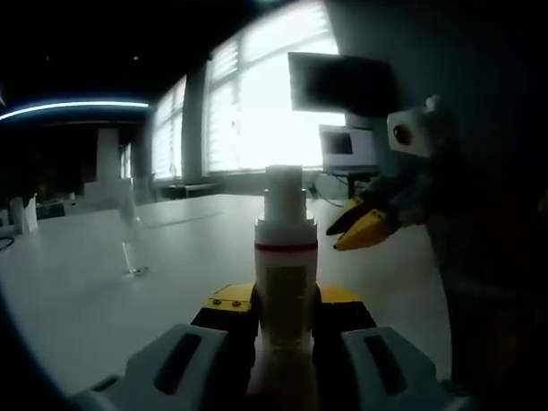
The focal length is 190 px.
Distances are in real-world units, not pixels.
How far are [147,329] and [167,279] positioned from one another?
89mm

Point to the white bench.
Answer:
[94, 289]

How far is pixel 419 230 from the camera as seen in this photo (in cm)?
30.3

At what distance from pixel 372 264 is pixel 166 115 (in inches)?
158.65

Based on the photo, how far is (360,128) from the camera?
3.054 feet

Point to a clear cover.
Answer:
[129,235]

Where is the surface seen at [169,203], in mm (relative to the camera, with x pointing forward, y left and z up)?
(901, 554, 8)

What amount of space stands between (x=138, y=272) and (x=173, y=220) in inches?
13.42

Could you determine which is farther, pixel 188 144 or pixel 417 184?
pixel 188 144

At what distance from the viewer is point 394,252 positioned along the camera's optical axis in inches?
9.08

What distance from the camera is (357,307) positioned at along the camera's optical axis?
0.07 m

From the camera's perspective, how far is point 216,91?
2021 millimetres

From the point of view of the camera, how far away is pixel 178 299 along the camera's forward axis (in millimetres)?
153

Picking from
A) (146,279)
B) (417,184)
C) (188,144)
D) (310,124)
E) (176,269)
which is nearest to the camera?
(417,184)

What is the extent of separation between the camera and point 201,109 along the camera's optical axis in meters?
2.20

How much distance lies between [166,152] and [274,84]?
2483mm

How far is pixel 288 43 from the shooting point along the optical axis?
4.359ft

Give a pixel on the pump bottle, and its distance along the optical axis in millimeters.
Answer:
(286,262), 81 millimeters

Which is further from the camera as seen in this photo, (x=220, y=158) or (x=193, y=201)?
(x=220, y=158)

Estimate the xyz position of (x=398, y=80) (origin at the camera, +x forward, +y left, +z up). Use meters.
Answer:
(0.748, -0.730, 0.735)
